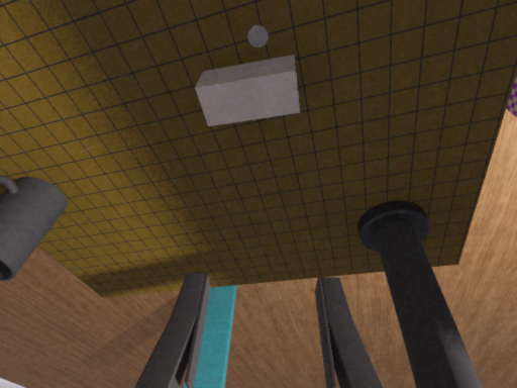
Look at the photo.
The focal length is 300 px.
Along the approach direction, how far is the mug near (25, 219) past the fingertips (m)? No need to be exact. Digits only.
0.16
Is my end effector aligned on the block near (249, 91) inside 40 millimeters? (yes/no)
yes
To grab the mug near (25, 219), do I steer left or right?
left
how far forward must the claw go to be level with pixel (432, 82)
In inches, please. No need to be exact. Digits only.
8
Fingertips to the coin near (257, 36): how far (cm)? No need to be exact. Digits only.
22
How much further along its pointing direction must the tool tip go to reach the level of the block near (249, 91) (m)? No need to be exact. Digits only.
0.18
